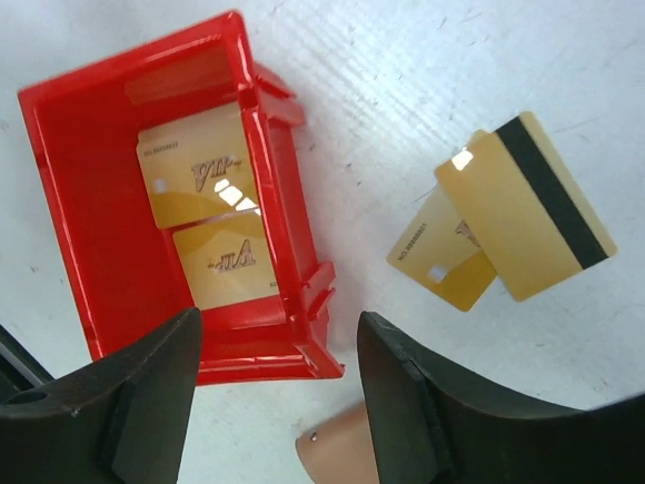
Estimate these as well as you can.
Q1. How long is the gold credit card at (509, 184) in reality?
A1. Roughly 0.086 meters

Q2. From the camera, how far is the gold credit card at (509, 184)?
A2. Roughly 0.226 meters

Q3. I need the actual distance from the gold credit card at (509, 184) to the red bin at (87, 114), not the on-screen one.
A3. Roughly 0.220 meters

